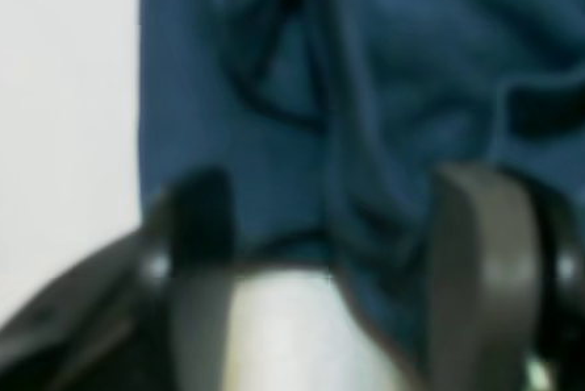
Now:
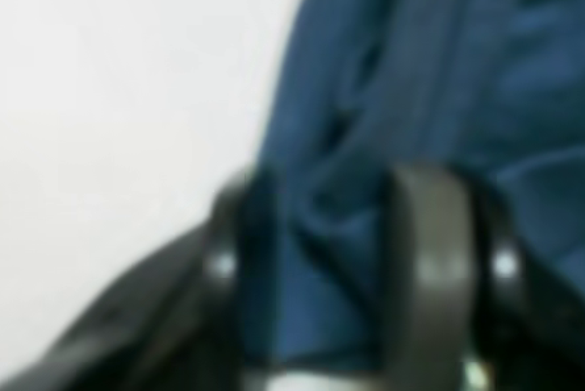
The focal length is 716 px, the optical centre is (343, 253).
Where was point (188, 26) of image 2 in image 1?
out of view
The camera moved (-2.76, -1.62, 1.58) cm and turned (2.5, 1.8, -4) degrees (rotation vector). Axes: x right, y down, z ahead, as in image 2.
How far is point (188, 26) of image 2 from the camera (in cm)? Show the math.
In image 1: out of view, so can't triangulate
Estimated depth ≈ 11.3 cm
